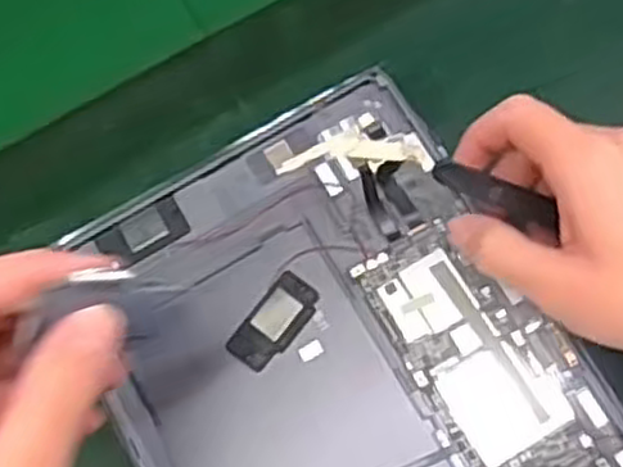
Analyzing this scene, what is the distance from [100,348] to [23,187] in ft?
0.602

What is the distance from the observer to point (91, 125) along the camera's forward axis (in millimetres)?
422

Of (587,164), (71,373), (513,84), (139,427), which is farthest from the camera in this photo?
(513,84)

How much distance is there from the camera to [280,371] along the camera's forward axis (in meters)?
0.356

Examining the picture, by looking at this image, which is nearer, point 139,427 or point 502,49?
point 139,427

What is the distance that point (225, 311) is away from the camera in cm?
36.3

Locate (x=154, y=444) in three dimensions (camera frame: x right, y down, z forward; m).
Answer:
(-0.060, 0.081, 0.349)

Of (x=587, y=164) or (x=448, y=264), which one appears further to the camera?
(x=448, y=264)

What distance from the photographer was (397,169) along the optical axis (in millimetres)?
374

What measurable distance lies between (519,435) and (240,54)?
21.5cm

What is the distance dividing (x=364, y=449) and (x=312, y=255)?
0.263 ft

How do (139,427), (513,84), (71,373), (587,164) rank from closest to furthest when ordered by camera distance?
(71,373) < (587,164) < (139,427) < (513,84)

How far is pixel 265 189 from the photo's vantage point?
38.0 cm

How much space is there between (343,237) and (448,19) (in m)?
0.125

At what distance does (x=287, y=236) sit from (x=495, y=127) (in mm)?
95

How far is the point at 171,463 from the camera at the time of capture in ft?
1.136

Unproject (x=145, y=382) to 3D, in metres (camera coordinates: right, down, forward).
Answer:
(-0.065, 0.059, 0.356)

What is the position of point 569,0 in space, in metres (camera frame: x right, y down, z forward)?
(0.123, -0.111, 0.424)

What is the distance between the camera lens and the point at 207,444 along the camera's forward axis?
13.75 inches

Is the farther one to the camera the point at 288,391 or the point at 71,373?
the point at 288,391

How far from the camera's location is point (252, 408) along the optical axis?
35.3 centimetres

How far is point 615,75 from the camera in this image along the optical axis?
1.344 ft
